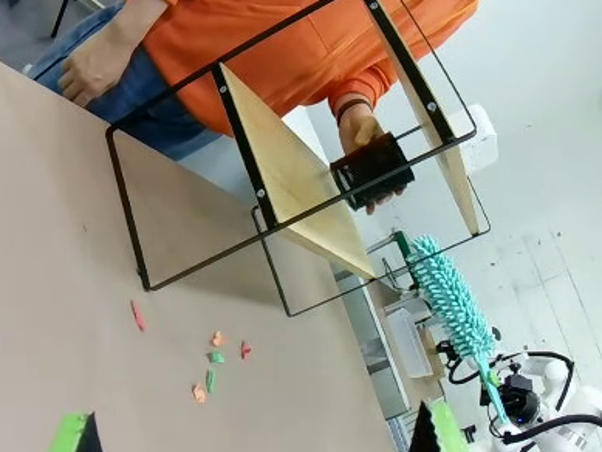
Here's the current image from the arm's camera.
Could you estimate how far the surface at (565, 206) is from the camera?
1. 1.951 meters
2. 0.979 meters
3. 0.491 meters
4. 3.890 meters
4.
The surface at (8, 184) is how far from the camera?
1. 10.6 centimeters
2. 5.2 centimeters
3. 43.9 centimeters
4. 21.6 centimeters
3.
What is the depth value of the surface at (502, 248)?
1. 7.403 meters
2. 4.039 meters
2.
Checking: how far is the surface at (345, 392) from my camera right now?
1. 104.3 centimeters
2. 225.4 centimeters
1.
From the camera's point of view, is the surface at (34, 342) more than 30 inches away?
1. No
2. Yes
1.
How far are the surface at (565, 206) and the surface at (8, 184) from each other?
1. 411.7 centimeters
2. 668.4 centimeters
1.
